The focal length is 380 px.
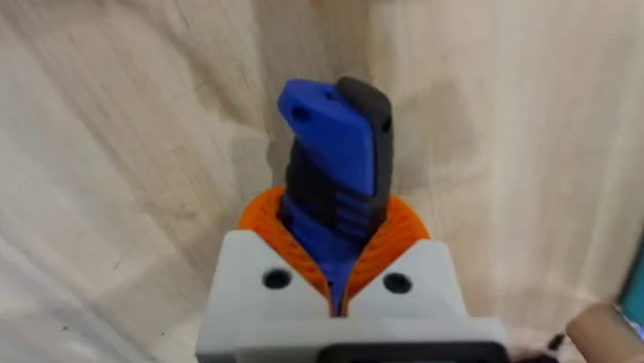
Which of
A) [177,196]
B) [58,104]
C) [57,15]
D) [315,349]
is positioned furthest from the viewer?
[177,196]

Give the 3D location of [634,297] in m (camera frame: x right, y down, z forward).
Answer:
(0.317, 0.118, 0.380)

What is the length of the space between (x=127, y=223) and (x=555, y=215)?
335 millimetres

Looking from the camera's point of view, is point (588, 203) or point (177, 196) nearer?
point (177, 196)

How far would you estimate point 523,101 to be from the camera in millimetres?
244

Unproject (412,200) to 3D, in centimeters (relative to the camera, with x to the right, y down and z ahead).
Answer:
(6.8, 1.4, 28.2)

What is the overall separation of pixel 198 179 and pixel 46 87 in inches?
3.62

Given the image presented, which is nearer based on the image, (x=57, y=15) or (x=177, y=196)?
(x=57, y=15)

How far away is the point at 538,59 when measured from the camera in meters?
0.227

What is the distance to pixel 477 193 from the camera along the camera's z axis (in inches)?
11.35

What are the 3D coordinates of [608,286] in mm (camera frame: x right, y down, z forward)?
(311, 114, 406)

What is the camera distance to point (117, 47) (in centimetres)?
18.7

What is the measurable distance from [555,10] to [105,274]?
343mm

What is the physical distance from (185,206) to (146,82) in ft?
0.285

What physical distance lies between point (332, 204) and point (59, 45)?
15.4cm

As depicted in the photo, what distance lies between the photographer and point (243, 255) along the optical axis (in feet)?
0.478

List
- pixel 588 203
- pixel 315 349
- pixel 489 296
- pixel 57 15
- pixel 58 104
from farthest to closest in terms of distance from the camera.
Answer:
1. pixel 489 296
2. pixel 588 203
3. pixel 58 104
4. pixel 57 15
5. pixel 315 349

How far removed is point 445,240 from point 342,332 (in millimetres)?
213

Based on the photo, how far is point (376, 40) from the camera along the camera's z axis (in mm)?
205

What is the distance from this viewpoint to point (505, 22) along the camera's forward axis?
21.0cm

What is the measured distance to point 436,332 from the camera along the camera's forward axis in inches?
4.48

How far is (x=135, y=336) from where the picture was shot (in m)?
0.331

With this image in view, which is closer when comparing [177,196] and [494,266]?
[177,196]
